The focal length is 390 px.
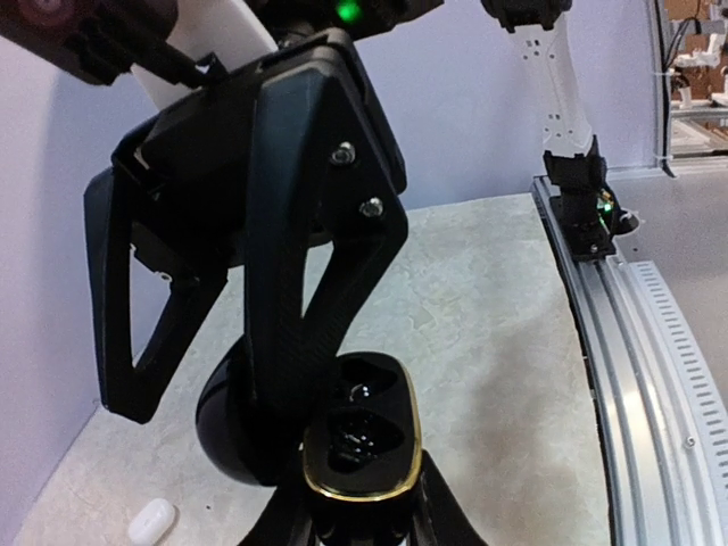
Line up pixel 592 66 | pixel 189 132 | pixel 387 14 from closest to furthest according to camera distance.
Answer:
pixel 189 132 < pixel 387 14 < pixel 592 66

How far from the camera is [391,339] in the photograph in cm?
48.3

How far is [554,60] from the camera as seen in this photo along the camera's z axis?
36.0 cm

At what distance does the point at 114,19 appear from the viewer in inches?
2.61

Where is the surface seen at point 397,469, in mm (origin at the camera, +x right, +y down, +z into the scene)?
(6, 36, 62)

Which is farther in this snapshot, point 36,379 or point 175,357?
point 36,379

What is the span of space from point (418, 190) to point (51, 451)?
85.7cm

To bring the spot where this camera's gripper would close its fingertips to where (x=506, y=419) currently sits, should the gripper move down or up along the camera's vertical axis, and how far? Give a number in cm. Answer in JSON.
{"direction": "down", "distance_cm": 9.3}

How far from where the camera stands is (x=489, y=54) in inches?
24.20

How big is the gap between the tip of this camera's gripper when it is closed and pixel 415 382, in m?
0.332

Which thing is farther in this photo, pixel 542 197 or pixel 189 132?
pixel 542 197

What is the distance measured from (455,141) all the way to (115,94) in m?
0.706

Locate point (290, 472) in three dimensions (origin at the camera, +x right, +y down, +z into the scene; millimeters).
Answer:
(-16, 46, 78)

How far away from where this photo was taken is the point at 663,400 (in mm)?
278

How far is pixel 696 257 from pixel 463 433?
16.47 inches

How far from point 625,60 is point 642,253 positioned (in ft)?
1.293

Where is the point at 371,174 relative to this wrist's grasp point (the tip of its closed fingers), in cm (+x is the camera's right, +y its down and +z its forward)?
(0.2, -7.8, 1.2)

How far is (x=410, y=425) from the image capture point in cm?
7.2

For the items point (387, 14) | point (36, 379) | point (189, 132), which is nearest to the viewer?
point (189, 132)

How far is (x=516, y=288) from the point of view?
0.486 m

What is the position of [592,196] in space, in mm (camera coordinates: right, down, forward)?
(341, -106, 496)

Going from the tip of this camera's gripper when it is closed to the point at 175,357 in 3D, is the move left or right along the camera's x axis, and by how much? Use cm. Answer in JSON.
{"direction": "left", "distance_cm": 6.1}

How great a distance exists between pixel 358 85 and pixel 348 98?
0.022 m

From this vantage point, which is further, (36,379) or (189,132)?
(36,379)

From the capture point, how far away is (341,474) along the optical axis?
0.061 meters

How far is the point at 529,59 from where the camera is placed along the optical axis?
375 millimetres
